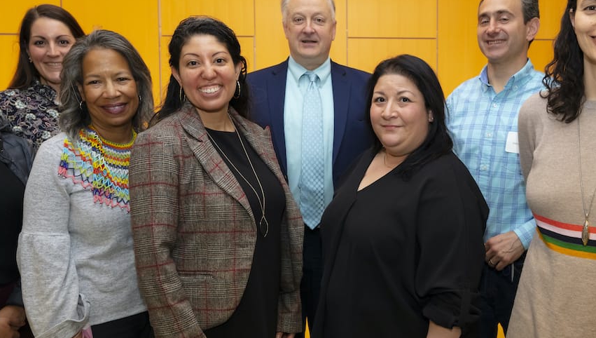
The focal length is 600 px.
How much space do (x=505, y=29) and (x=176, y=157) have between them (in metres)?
1.50

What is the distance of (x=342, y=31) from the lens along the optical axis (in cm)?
534

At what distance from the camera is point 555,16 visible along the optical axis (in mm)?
5472

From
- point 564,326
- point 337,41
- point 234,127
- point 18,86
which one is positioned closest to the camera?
point 564,326

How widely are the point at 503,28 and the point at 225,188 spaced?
4.63 ft

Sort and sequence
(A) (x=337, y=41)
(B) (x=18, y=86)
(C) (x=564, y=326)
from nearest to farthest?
(C) (x=564, y=326)
(B) (x=18, y=86)
(A) (x=337, y=41)

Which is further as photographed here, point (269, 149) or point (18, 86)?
point (18, 86)

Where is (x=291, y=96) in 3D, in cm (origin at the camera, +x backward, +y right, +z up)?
(-276, -3, 33)

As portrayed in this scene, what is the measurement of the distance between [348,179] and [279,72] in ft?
3.00

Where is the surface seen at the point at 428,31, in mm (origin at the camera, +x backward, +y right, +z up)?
(-5416, 1163, 1221)

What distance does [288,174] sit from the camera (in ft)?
8.62

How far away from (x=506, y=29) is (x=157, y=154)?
5.09 feet

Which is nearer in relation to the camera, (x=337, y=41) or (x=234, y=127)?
(x=234, y=127)

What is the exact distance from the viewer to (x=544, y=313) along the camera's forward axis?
1752 mm

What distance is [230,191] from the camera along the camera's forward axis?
178 centimetres

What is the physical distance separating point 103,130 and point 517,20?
1.70 metres

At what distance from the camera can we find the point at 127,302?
1880mm

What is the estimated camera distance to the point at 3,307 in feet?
6.50

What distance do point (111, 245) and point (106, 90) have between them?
1.59 ft

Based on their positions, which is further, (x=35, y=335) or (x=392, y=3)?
(x=392, y=3)

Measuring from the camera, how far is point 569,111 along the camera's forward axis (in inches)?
69.1

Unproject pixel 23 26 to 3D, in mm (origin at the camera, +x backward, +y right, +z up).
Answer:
(-2628, -1193, 618)

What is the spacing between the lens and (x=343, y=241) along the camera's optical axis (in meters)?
1.87
